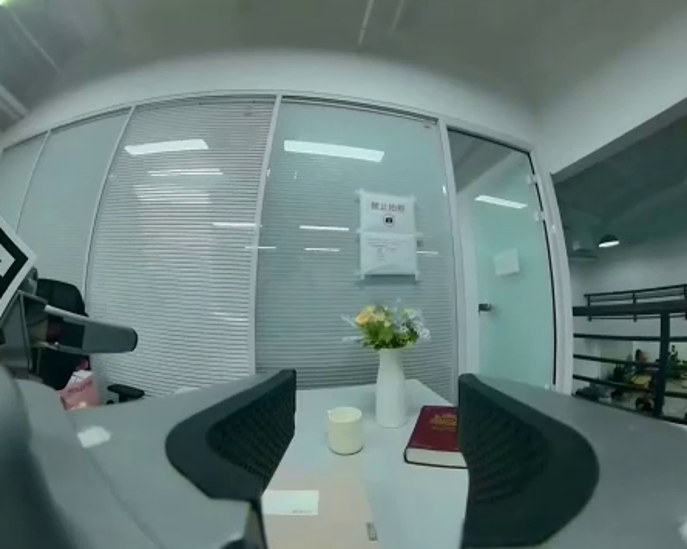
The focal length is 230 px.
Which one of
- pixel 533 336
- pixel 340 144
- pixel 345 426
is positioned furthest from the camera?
pixel 533 336

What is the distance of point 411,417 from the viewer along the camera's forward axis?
2.040 feet

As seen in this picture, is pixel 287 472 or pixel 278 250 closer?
pixel 287 472

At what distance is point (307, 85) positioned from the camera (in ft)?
4.060

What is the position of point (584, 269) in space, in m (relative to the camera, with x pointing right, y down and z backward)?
(4.308, -0.042, -2.927)

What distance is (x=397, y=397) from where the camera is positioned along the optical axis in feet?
1.932

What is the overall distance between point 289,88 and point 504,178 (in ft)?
5.288

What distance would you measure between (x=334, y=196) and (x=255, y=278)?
56.8 centimetres

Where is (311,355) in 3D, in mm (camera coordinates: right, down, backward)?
(-159, 387, -1096)

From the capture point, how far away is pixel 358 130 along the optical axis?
124.1 centimetres

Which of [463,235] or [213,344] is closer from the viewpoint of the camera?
[213,344]

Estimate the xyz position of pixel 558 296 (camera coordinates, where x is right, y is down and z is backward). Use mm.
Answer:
(1527, 183, -1268)

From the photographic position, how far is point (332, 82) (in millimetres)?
1256

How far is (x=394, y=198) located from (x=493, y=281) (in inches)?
37.17

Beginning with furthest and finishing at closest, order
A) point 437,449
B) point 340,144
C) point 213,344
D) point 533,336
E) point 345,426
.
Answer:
point 533,336 > point 340,144 > point 213,344 > point 345,426 > point 437,449

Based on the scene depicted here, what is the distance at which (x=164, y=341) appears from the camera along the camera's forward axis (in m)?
1.027

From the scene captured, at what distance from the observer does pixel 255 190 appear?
45.18 inches

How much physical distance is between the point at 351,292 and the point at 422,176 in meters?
0.793

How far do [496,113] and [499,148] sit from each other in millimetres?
321

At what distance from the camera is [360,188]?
1203 millimetres

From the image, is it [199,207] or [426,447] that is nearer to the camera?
[426,447]

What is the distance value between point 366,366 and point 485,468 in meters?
1.125

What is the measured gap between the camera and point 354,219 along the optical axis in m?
1.182
